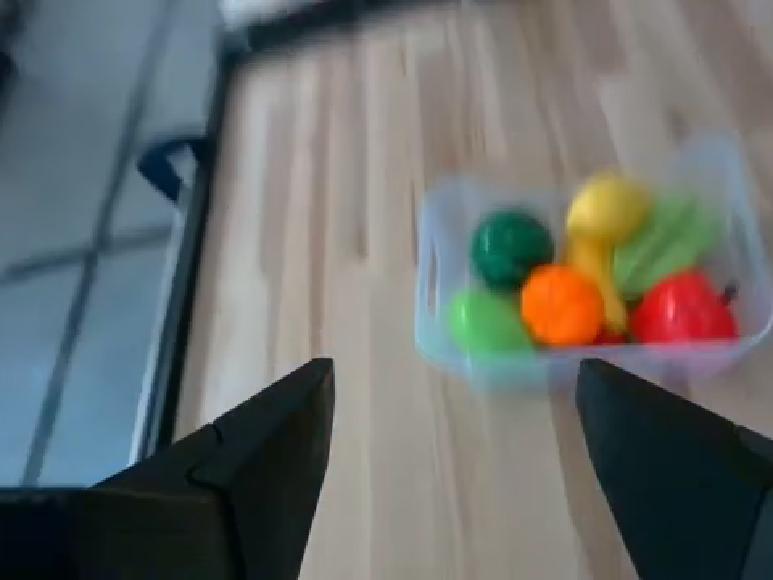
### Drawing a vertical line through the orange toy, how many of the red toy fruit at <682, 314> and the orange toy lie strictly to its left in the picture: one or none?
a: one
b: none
b

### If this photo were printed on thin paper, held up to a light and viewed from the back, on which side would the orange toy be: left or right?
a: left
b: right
a

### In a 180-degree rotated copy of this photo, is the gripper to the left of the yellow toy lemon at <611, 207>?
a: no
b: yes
a

